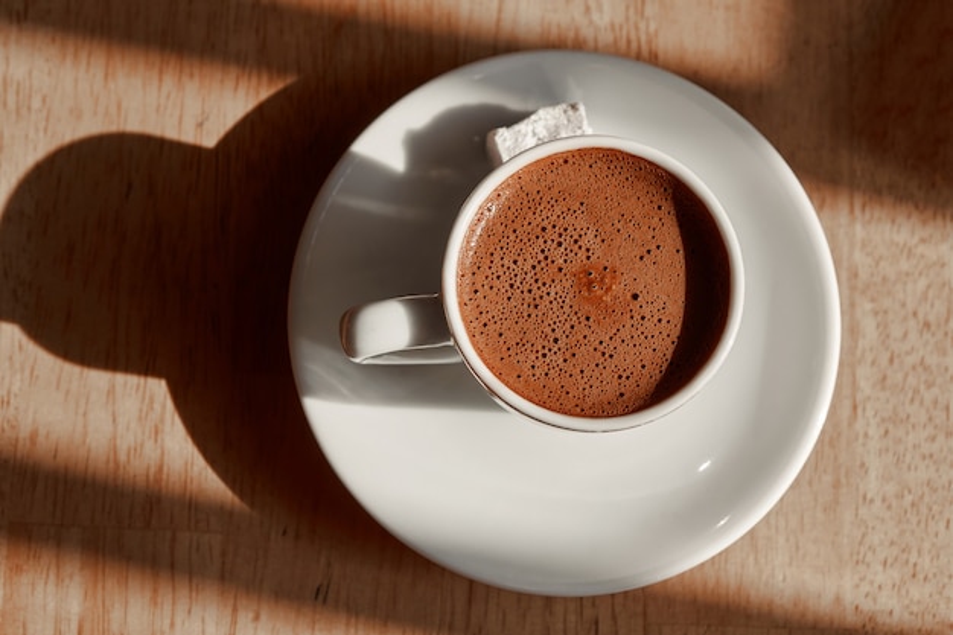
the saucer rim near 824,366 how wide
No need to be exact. 5 in
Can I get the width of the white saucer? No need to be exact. 5 in
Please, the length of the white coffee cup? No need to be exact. 4 in
